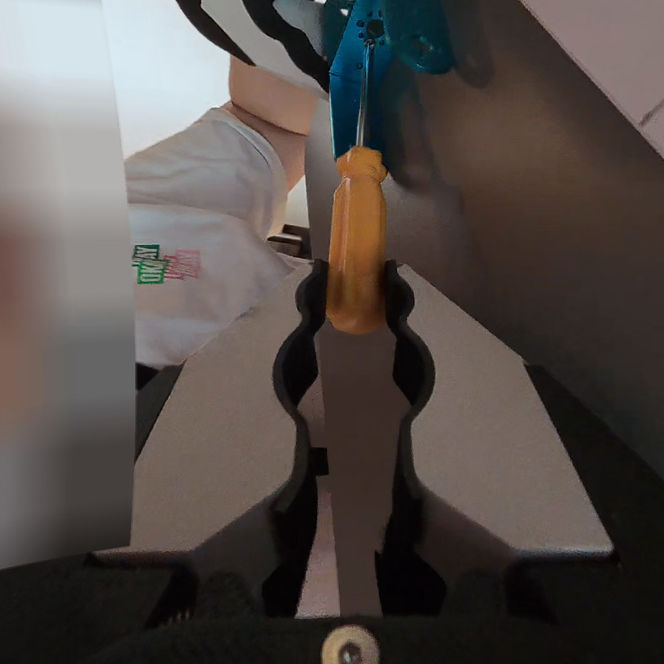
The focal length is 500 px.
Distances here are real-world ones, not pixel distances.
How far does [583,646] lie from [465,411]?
0.04 m

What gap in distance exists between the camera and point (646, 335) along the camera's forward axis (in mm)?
86

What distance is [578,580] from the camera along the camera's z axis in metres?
0.06

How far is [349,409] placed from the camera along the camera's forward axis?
22.8cm

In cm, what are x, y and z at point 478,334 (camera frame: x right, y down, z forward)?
(3.1, 0.0, 10.1)

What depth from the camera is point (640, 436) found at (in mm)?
87

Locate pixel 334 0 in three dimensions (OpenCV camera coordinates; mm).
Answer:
(2, -165, 242)

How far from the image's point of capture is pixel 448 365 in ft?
0.31

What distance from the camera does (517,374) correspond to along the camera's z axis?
0.09 meters

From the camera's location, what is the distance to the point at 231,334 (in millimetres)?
105

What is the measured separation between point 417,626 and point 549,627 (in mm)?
14

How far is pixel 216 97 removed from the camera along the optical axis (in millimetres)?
2007

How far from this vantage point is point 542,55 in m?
0.12

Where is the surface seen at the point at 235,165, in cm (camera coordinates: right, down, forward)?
(-8.4, -14.9, 44.4)
